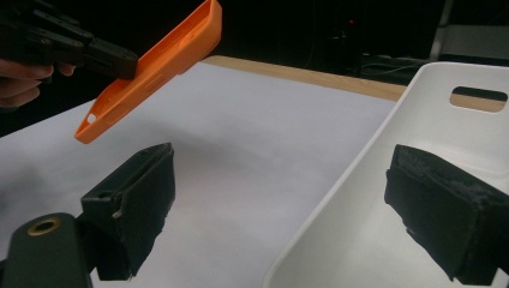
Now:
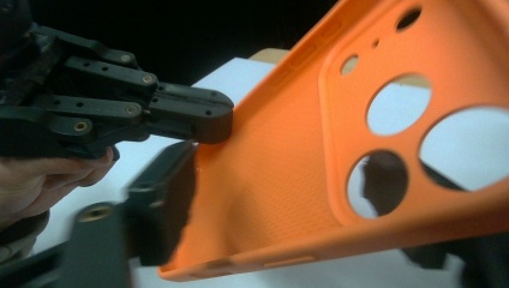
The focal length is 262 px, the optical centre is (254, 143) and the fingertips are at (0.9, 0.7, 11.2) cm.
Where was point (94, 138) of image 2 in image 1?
[51, 51]
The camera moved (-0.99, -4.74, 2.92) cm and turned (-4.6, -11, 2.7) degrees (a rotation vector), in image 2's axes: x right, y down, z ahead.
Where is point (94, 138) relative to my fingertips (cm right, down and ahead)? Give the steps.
Match in image 1: (51, 51)
Lens distortion: small
With the camera's turn undone = (51, 51) rotated by (4.6, 11, -2.7) degrees = (114, 47)
Shift in y = 47 - 138 = -91 px
Pixels from centre = 47 - 143 = -96 px
Depth = (focal length * move down - pixels from centre * move ahead) / shift = (262 * (-4.74) - (-96) * 2.92) / (-91) = (-1241.88 - (-280.32)) / (-91) = -961.56 / (-91) = 10.6 cm
Right of the camera = (x - centre x) * depth / focal length = (94 - 254) * 10.6 / 262 = -6.5 cm
Down from the camera = (y - centre y) * depth / focal length = (138 - 143) * 10.6 / 262 = -0.2 cm
Offset = (right, down, depth) - fingertips = (-6.5, -0.2, 10.6) - (0.9, 0.7, 11.2) = (-7.4, -0.9, -0.6) cm
Between the fingers? no
